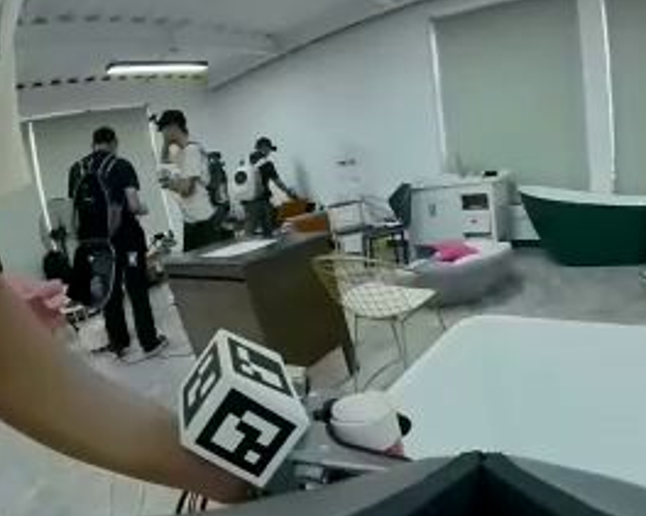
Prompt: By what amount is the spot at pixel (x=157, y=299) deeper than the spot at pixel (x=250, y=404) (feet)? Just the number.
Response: 13.6

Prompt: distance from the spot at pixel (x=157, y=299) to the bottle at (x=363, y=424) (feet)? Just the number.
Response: 14.9

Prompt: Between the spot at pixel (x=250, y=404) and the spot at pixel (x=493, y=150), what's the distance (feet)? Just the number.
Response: 12.0

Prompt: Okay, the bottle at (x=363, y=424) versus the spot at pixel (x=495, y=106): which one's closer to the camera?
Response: bottle at (x=363, y=424)

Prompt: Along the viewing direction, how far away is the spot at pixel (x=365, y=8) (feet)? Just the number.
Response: 11.8

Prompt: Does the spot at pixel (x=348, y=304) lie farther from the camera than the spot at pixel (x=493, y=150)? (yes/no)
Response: No.

